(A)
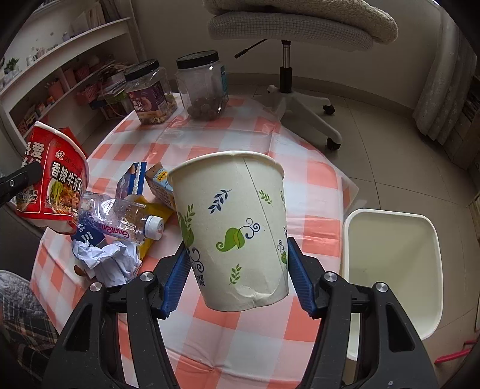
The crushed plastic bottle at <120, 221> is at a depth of 0.204 m.
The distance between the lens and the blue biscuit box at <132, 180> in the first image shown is 0.243 m.
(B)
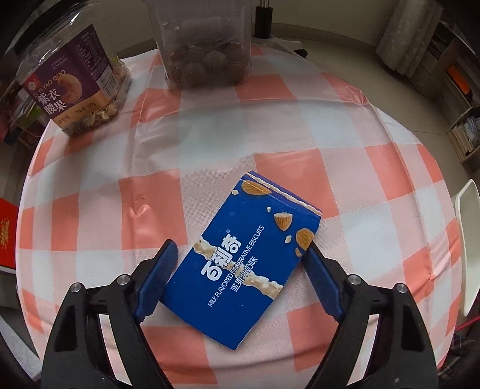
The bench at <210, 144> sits 0.143 m from the camera.
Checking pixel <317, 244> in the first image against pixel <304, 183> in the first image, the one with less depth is pixel <317, 244> in the first image.
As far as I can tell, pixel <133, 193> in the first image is 0.234 m from the camera.
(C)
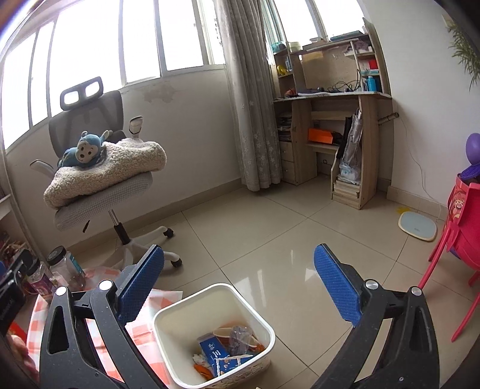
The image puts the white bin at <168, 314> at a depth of 0.360 m.
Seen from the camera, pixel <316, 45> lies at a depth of 0.991 m.
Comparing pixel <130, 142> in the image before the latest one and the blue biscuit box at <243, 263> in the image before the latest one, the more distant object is pixel <130, 142> in the image before the latest one.
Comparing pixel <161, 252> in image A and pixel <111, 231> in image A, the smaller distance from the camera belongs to pixel <111, 231> in image A.
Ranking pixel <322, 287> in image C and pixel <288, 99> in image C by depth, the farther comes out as pixel <288, 99> in image C.
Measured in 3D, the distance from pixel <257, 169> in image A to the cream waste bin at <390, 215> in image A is 0.277 m.
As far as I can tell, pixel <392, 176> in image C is 0.931 m from the camera.
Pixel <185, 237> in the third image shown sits 1.098 m from the camera.
